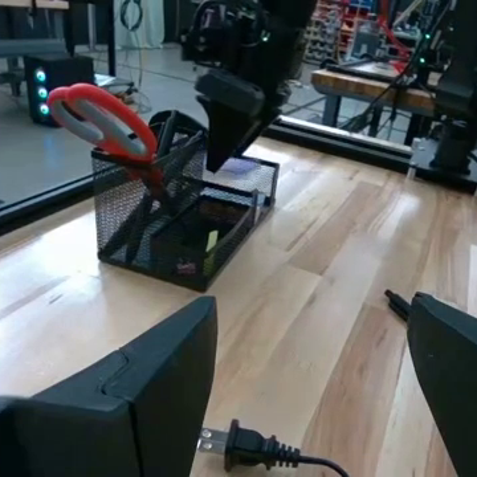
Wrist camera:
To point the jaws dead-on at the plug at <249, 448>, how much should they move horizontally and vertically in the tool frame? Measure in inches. Left by 1.0 in, down by 4.7 in
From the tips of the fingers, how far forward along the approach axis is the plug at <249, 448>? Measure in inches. About 2.9 in
